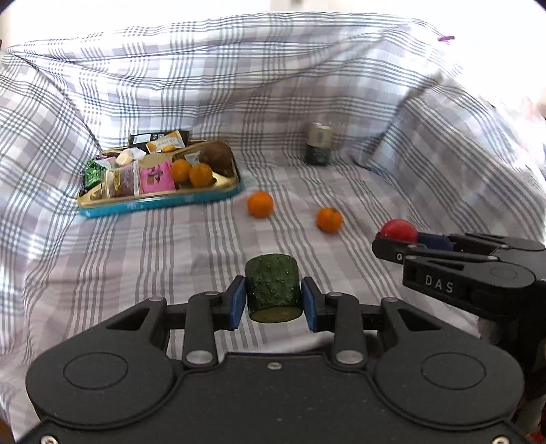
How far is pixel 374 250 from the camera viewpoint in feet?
0.69

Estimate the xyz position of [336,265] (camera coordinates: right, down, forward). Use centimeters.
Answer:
(8.4, 5.9, 34.2)

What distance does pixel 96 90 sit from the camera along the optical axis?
1.220ft

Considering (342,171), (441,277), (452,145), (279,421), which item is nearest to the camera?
(279,421)

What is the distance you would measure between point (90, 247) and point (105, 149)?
285 millimetres

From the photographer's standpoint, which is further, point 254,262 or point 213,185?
point 213,185

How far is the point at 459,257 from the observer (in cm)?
13.0

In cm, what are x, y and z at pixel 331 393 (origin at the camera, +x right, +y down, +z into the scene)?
(1.2, 3.9, 4.8)

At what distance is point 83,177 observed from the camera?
1.162 feet

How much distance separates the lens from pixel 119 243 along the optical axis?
1.060 feet

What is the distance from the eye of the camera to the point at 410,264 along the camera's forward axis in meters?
0.14

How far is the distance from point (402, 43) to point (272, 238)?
539 millimetres

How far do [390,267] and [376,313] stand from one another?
0.29 m

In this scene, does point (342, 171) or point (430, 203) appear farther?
point (342, 171)

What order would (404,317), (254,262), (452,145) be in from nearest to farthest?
(404,317), (254,262), (452,145)

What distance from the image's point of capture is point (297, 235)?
15.01 inches

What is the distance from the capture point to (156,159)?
426mm

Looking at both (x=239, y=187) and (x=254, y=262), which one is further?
(x=239, y=187)

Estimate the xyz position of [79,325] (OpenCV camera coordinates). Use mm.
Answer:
(-233, 121, 215)

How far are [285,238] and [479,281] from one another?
0.29m

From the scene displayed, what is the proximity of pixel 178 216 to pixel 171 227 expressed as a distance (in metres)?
0.03

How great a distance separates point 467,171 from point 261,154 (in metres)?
0.43

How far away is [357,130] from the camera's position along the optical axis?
1.792 ft
